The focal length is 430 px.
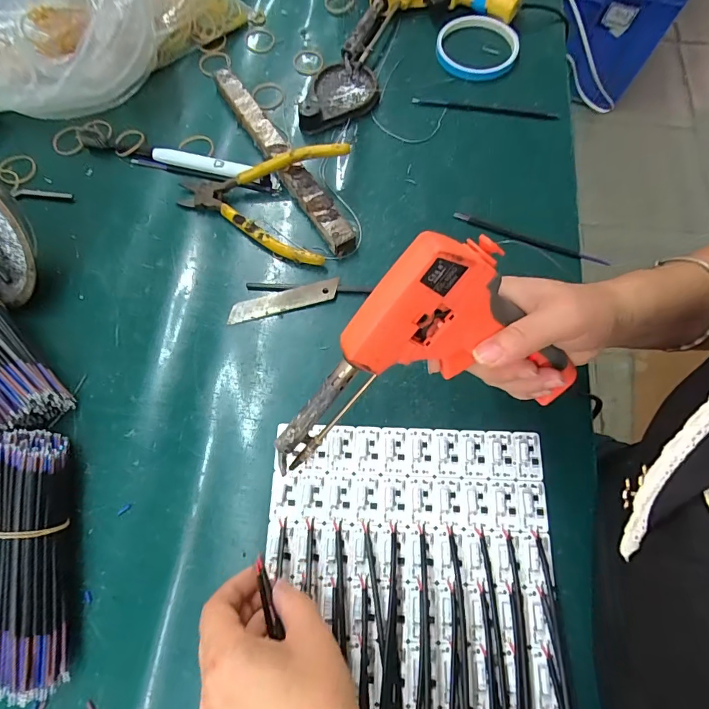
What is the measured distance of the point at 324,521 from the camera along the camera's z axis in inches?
12.07

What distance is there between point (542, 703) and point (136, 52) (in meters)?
0.574

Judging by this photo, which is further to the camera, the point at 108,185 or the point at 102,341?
the point at 108,185

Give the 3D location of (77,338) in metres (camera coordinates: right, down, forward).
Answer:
(-0.228, -0.013, 0.352)

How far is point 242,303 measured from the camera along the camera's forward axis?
35.9 cm

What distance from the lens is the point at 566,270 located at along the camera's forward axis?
0.378 m

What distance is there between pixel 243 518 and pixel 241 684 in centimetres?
11.6

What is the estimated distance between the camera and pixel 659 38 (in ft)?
4.046

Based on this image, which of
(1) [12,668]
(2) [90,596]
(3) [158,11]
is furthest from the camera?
(3) [158,11]

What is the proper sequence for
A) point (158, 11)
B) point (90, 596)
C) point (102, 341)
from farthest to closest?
1. point (158, 11)
2. point (102, 341)
3. point (90, 596)

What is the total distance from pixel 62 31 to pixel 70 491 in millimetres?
409

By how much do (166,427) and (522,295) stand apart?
10.67 inches

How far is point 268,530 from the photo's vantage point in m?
0.304

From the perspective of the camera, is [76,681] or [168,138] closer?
[76,681]

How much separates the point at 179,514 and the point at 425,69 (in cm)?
47.2

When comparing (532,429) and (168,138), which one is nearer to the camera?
(532,429)

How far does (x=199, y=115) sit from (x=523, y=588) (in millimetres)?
492

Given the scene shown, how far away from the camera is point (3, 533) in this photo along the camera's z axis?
0.273 m

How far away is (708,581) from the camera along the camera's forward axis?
0.528 ft

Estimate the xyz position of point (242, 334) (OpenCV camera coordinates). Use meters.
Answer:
(-0.092, -0.016, 0.353)

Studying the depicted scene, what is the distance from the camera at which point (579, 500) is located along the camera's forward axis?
1.015 ft

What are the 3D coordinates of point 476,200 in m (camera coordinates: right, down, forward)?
(0.113, -0.143, 0.399)

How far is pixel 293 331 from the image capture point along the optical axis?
35.5 cm
